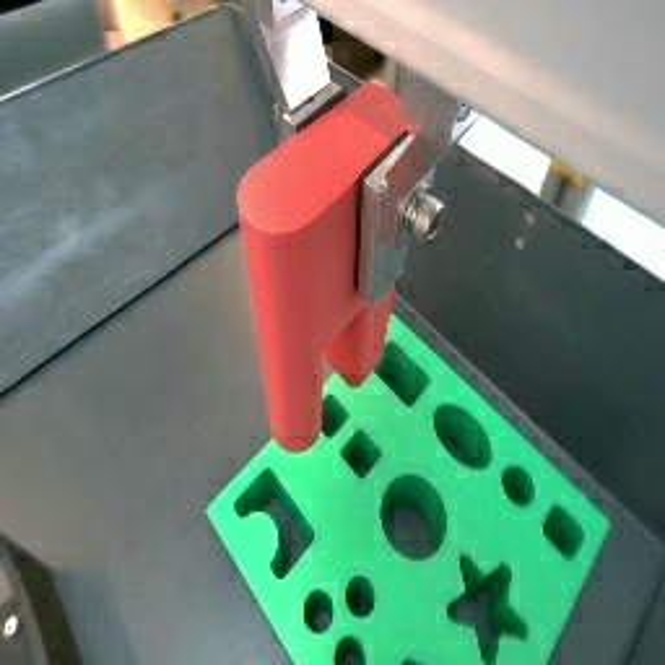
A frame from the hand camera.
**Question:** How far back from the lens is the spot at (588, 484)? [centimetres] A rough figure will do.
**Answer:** About 38 centimetres

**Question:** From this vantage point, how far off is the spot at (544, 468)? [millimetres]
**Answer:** About 344 millimetres

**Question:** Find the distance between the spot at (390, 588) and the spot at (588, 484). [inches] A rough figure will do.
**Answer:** About 9 inches

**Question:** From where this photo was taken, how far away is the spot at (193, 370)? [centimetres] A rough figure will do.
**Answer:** About 45 centimetres

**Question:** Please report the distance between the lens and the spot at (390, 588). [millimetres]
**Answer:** About 300 millimetres

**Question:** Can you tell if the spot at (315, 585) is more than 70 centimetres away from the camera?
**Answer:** No

